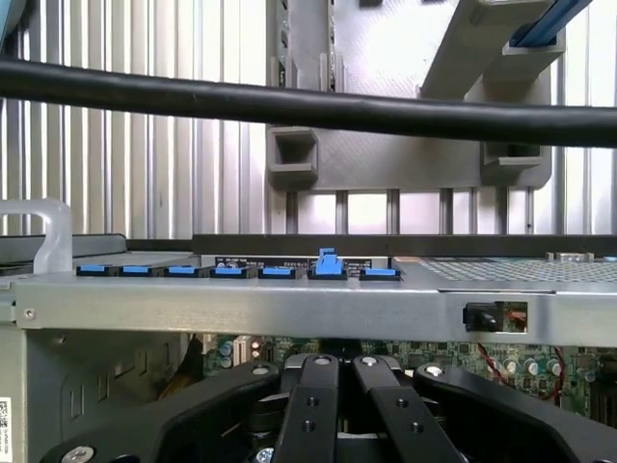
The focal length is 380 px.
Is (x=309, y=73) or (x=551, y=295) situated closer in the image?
(x=551, y=295)

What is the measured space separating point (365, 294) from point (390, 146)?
187 mm

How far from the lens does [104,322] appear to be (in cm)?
13.7

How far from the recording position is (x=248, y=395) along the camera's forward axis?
100 millimetres

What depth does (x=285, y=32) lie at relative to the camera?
0.284 m

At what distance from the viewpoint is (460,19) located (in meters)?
0.171

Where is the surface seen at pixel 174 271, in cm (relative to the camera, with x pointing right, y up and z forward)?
(-5.5, -1.5, 15.7)

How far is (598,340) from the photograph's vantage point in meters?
0.115

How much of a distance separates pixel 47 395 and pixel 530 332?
18.8 cm

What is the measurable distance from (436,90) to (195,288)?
0.216 metres

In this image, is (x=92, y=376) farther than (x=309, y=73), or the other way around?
(x=309, y=73)

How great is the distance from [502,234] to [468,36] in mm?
139

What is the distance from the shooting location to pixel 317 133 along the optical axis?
291 millimetres

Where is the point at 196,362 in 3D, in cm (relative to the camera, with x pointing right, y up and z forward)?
(-7.0, -7.9, 23.7)

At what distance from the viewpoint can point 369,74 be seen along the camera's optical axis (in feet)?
0.937

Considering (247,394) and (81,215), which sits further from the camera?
(81,215)

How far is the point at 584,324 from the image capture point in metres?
0.116

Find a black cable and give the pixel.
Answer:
(289, 102)
